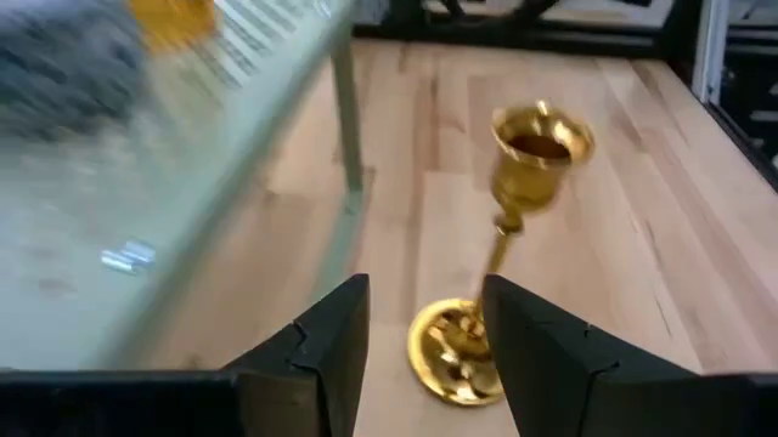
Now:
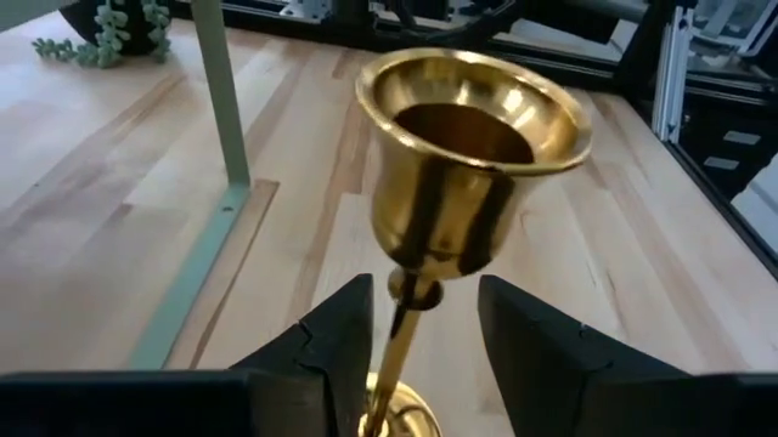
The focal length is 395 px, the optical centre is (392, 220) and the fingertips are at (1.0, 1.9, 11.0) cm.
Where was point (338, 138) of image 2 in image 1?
[412, 127]
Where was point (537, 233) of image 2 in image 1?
[585, 191]
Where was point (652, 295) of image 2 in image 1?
[686, 241]
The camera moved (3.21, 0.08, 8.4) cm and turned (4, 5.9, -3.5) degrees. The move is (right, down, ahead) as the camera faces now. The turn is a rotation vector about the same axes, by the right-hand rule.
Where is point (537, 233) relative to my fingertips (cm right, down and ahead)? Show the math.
Match in image 1: (585, 191)
Lens distortion: small
Corrected for the turn = (585, 191) rotated by (-4, -5.9, 3.5) degrees = (537, 229)
Shift in y = 229 - 233 = -4 px, too small to triangulate
Depth ≈ 30.0 cm
Right of the camera = (x - centre x) * depth / focal length = (537 - 392) * 30.0 / 395 = 11.0 cm
Down from the camera = (y - centre y) * depth / focal length = (233 - 220) * 30.0 / 395 = 1.0 cm
Offset = (right, down, depth) - fingertips = (11.0, 1.0, 30.0) - (1.0, 1.9, 11.0) = (10.0, -0.9, 19.0) cm
Between the fingers? no
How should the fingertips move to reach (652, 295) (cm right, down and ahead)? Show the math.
Match in image 1: (686, 241)
Lens distortion: small
Corrected for the turn = (686, 241) rotated by (-4, -5.9, 3.5) degrees = (626, 282)
Shift in x = 626 - 652 = -26 px
Pixels from centre = 626 - 392 = 234 px
Depth = (focal length * move right - pixels from centre * move ahead) / shift = (395 * 3.21 - 234 * 8.4) / (-26) = (1267.95 - 1965.6) / (-26) = -697.65 / (-26) = 26.8 cm
Right of the camera ≈ 17.8 cm
Down from the camera ≈ 5.2 cm
Offset = (right, down, depth) - fingertips = (17.8, 5.2, 26.8) - (1.0, 1.9, 11.0) = (16.8, 3.3, 15.8) cm
Between the fingers? no
